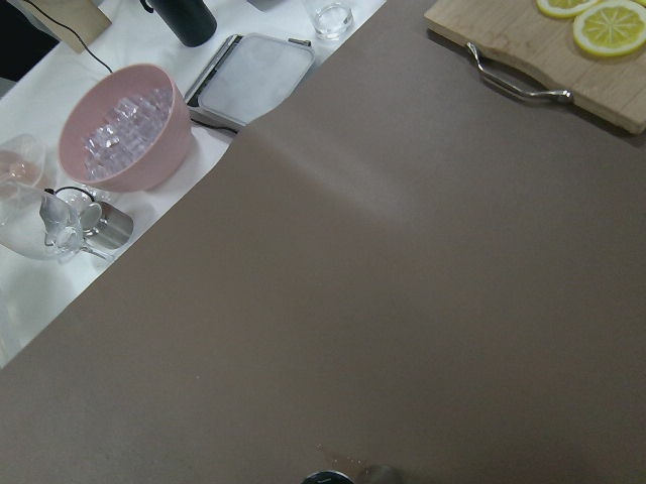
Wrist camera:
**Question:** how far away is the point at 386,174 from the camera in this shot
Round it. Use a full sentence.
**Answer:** The camera is separated from the point at 386,174 by 44 centimetres.

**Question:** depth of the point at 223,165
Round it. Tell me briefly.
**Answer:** The point at 223,165 sits 52 centimetres from the camera.

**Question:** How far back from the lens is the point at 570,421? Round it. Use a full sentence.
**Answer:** The z-distance from the camera to the point at 570,421 is 32 centimetres.

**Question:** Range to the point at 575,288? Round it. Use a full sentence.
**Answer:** By my estimate, the point at 575,288 is 35 centimetres from the camera.

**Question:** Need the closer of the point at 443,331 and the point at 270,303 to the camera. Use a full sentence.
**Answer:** The point at 443,331 and the point at 270,303 differ in depth, and the closer of them is the point at 443,331.

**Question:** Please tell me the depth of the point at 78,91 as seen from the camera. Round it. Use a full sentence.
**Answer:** Along the camera's viewing axis, the point at 78,91 is 88 centimetres out.

